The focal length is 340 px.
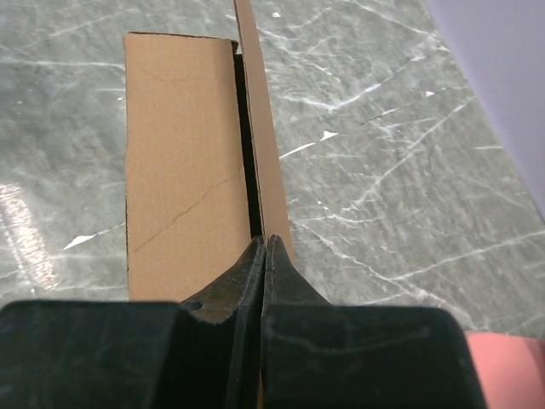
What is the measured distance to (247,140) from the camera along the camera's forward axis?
185 mm

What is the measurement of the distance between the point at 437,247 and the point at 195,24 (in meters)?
0.420

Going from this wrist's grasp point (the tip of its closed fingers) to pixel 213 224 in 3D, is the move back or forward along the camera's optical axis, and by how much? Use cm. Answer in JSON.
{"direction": "forward", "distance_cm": 2.0}

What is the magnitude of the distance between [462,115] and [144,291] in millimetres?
531

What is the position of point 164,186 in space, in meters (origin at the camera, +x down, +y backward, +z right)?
(-0.008, -0.170, -0.058)

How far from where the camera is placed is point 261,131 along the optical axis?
15.8 cm

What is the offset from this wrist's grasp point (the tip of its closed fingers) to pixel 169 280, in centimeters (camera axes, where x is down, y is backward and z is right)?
(1.9, -1.2, -4.8)

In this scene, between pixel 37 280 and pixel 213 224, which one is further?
pixel 37 280

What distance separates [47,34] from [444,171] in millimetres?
514

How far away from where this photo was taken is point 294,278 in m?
0.095

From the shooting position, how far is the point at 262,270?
10.3 cm

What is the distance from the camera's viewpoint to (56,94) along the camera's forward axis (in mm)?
336

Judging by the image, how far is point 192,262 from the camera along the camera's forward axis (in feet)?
0.537

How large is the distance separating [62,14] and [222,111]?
305mm

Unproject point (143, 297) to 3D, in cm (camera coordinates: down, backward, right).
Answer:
(4.6, -16.0, -6.5)

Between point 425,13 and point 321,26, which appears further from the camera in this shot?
point 425,13

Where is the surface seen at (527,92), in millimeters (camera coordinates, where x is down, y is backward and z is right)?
(-162, -487, 365)

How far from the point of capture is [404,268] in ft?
1.387

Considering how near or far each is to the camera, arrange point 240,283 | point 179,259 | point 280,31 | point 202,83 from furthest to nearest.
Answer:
point 280,31, point 202,83, point 179,259, point 240,283

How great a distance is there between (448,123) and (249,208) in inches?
17.44

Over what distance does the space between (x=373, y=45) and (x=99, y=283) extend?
0.468 meters

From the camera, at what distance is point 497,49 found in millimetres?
496

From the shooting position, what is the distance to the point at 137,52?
0.181 m

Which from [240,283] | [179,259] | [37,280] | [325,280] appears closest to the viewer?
[240,283]

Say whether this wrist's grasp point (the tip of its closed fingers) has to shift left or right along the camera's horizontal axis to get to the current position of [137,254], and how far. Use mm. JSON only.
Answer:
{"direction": "left", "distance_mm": 63}

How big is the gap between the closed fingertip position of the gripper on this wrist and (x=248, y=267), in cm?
4.6

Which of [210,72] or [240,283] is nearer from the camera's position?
[240,283]
